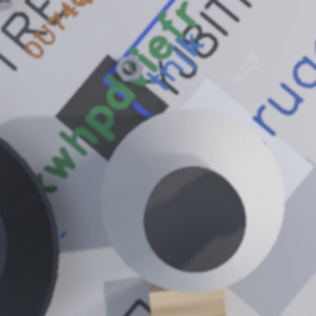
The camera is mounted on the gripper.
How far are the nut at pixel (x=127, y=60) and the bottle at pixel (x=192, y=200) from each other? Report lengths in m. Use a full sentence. A straight line from the nut at pixel (x=127, y=60) to the bottle at pixel (x=192, y=200) would be 0.166 metres long.
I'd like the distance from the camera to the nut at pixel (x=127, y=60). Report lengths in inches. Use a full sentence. The range from the camera to the nut at pixel (x=127, y=60) is 12.8 inches.
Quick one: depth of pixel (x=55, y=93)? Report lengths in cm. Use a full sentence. The distance from the camera to pixel (x=55, y=93) is 33.4 centimetres.
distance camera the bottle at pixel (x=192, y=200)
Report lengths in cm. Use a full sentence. In camera coordinates, the bottle at pixel (x=192, y=200) has a depth of 17.4 centimetres.
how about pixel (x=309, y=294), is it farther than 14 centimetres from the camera Yes.
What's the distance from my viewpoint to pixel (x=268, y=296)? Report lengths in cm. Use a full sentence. In this image, the depth of pixel (x=268, y=296) is roughly 33.5 centimetres.
